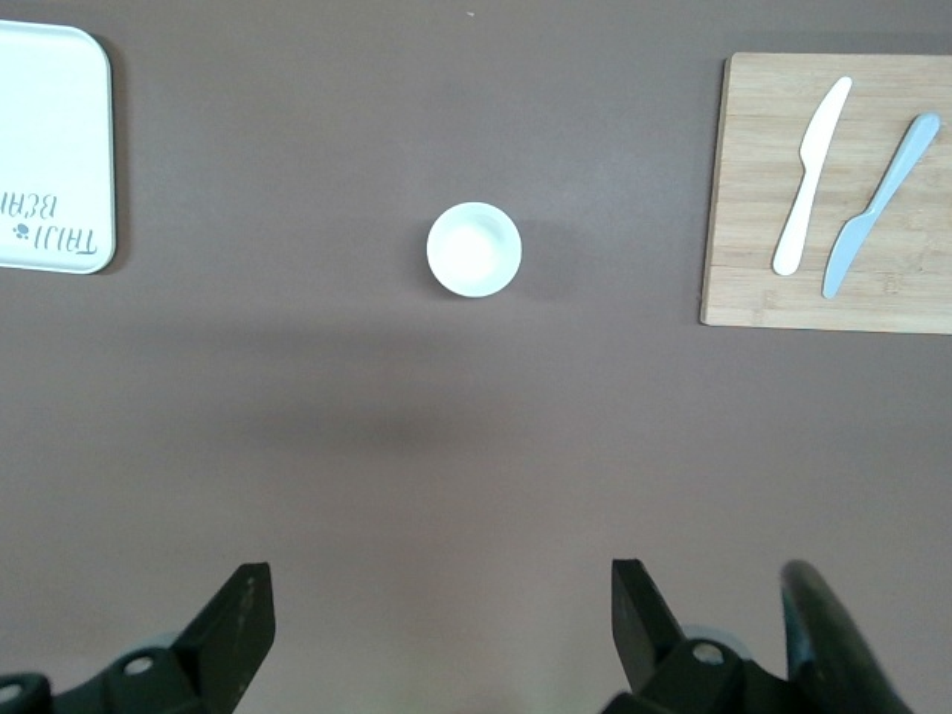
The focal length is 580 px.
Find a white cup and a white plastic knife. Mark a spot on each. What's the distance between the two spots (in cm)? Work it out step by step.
White cup: at (473, 246), depth ≈ 47.7 cm
White plastic knife: at (818, 137), depth ≈ 50.0 cm
Gap across the image ≈ 31.9 cm
Depth gap = 50.0 - 47.7 = 2.3 cm
Distance = √(gap across the image² + depth gap²) = √(31.9² + 2.3²) = 32.0 cm
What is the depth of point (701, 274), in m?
0.541
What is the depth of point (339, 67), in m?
0.520
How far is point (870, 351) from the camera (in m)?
0.547
